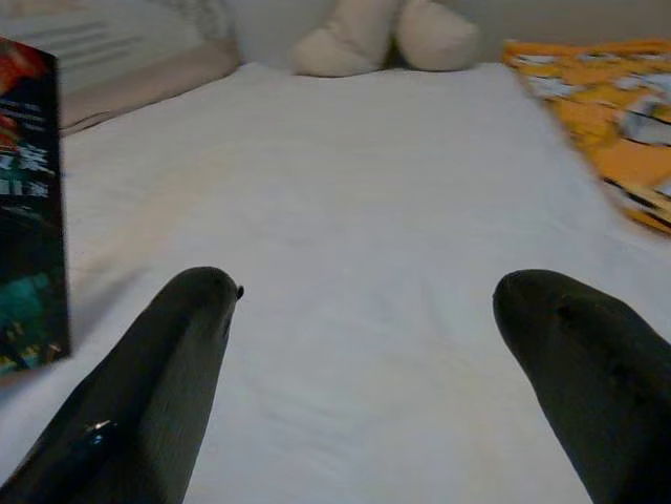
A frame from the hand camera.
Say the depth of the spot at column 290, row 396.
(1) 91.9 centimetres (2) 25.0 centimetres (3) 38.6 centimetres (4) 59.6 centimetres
2

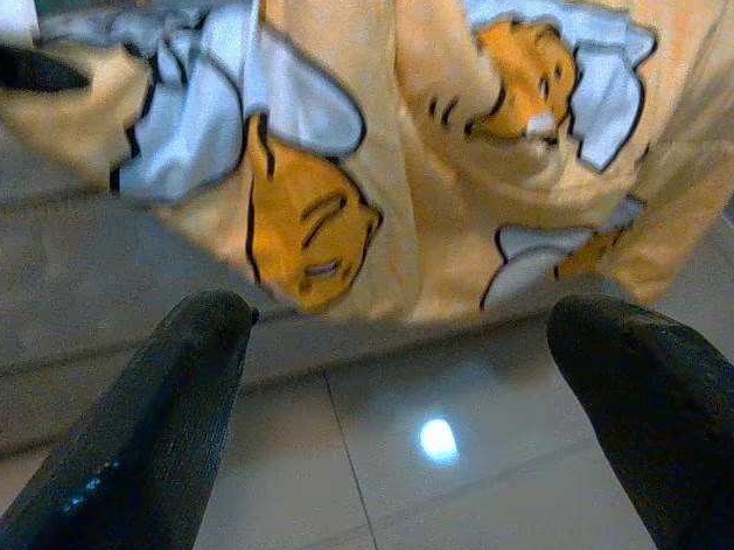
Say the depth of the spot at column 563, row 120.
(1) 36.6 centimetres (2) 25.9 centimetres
1

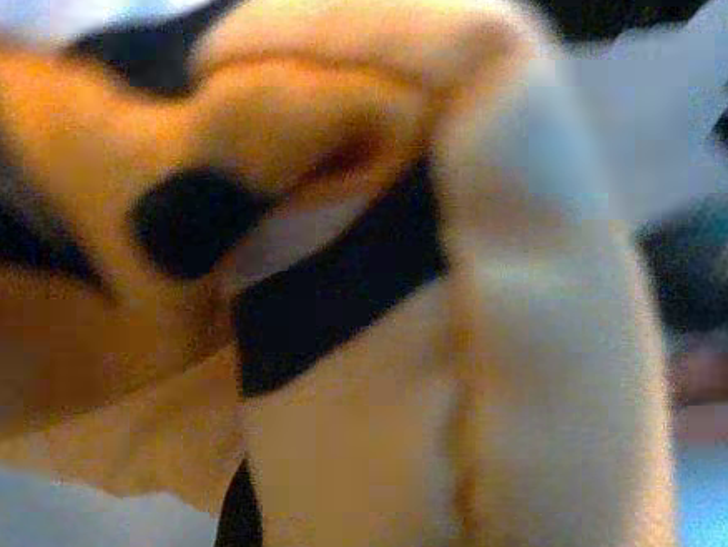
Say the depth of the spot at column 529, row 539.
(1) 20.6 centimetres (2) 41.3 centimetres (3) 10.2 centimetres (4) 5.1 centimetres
4

